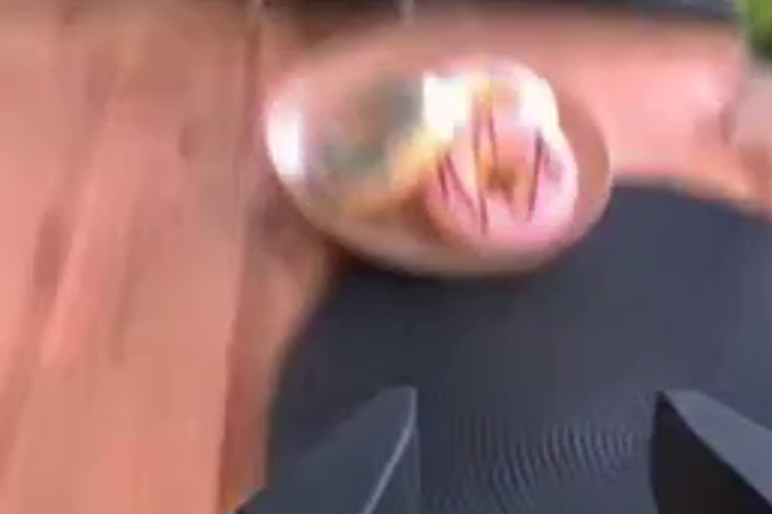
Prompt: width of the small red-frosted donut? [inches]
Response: 2.9 inches

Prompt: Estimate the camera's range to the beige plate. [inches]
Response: 22.7 inches

